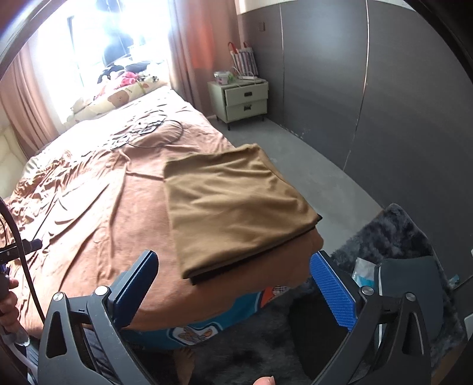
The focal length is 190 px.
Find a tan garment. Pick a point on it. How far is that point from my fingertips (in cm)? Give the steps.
Where the fingertips would meet: at (237, 251), depth ≈ 12.9 cm
Tan garment: at (232, 206), depth ≈ 37.7 cm
Forward = object depth − fingertip depth = 37.7 − 12.9 = 24.8 cm
Right of the fingertips ≈ -0.8 cm
Down from the fingertips ≈ -2.4 cm
Total distance = √(forward² + right² + down²) = √(24.8² + (-0.8)² + (-2.4)²) = 24.9 cm
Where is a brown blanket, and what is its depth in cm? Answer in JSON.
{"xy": [96, 207], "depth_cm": 45.3}
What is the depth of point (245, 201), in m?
0.384
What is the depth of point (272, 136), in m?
1.613
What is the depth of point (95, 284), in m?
0.296
